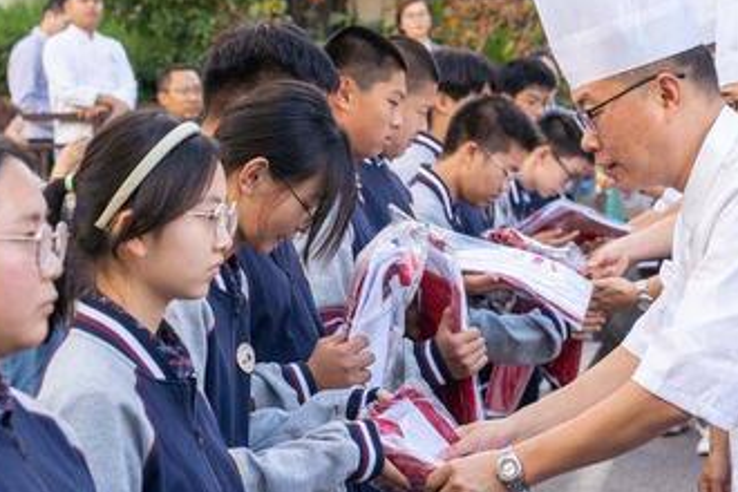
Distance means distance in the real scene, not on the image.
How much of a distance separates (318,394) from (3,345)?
1550 millimetres

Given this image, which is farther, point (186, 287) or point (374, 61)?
point (374, 61)

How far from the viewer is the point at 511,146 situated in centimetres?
642

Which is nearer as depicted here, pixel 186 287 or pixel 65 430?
pixel 65 430

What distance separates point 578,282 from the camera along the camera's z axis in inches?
210

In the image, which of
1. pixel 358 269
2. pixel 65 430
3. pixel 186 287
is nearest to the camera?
pixel 65 430

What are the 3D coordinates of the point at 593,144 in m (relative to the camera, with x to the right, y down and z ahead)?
(0.44, -0.20, 3.60)

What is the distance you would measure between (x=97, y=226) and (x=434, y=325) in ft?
5.90

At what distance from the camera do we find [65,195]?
11.9 ft

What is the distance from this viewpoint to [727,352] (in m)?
3.22

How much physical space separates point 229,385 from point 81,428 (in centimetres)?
83

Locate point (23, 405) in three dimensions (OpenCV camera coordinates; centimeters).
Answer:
(-48, 22, 262)

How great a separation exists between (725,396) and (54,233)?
123 cm

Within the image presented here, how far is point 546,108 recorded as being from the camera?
8.74 m

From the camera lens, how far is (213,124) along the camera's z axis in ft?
15.0

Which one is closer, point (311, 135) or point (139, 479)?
point (139, 479)

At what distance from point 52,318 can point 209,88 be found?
1730 millimetres

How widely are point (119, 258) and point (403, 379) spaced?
5.98 ft

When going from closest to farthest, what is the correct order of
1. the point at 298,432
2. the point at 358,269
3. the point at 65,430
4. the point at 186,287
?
the point at 65,430 < the point at 186,287 < the point at 298,432 < the point at 358,269

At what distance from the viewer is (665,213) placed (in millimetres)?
7481

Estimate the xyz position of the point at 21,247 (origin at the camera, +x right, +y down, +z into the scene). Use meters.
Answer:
(-0.48, 0.00, 2.61)

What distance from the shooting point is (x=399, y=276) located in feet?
14.9

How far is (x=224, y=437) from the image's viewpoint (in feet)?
12.1
